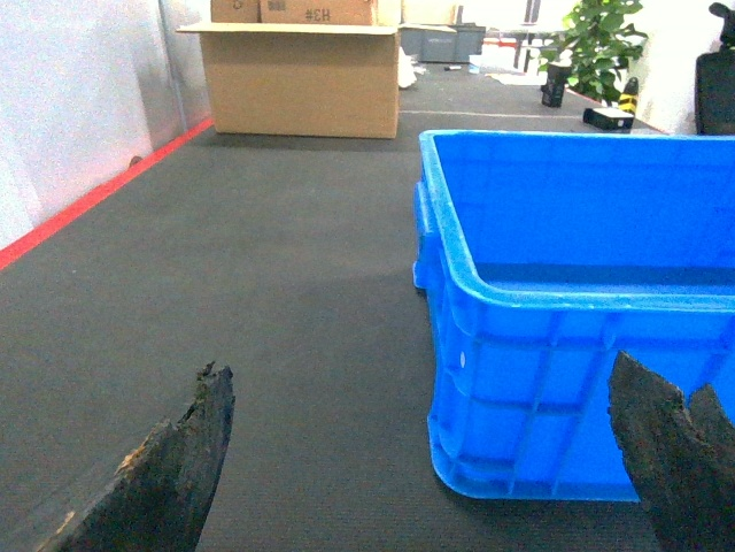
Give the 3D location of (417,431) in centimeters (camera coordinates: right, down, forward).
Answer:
(3.0, 11.4, 36.0)

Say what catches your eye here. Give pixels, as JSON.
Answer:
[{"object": "open cardboard carton", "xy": [304, 75]}]

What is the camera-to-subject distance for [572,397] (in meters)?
0.257

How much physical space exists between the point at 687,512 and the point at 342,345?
381mm

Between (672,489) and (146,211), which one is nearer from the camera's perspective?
(672,489)

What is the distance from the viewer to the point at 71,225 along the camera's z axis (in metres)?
0.686

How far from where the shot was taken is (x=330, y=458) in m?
0.338

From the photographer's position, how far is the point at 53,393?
0.390 m

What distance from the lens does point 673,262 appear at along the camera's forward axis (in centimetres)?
55.6

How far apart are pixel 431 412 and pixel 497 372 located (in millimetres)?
118

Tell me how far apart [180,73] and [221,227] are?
0.659 meters

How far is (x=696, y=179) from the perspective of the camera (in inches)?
19.77

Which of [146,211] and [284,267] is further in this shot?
[146,211]

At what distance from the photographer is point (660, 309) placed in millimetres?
218

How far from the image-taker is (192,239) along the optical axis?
0.652 metres

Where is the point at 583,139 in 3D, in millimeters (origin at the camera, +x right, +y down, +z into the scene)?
(215, -152, 484)

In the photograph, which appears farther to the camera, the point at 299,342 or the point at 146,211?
the point at 146,211

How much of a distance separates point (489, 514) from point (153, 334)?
0.352 m
